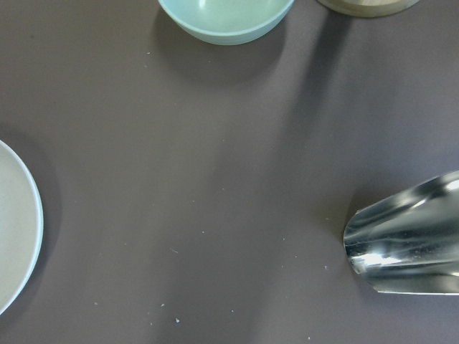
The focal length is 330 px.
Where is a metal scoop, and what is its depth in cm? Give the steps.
Location: (402, 239)
Edges: (401, 192), (401, 292)
Apparent size = 292 - 192 = 100 px
Real size ≈ 8.7 cm
Depth = focal length * real size / apparent size = 330 * 8.7 / 100 = 28.7 cm
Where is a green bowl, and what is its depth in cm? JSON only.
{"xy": [217, 21], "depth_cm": 33.2}
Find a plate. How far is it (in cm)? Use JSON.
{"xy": [21, 211], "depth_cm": 32.7}
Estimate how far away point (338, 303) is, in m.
0.29
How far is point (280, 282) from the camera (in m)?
0.30
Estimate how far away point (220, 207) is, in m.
0.32
